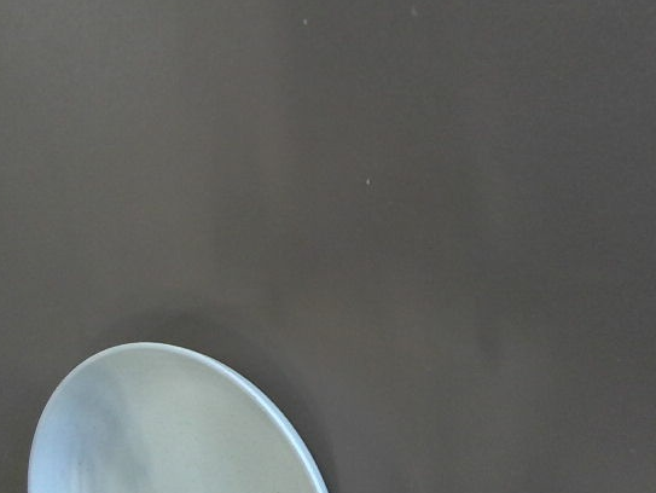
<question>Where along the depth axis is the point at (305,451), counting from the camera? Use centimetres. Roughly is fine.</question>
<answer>25</answer>
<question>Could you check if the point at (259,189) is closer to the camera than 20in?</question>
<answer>Yep.</answer>
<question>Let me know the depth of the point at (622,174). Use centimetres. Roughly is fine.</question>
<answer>21</answer>
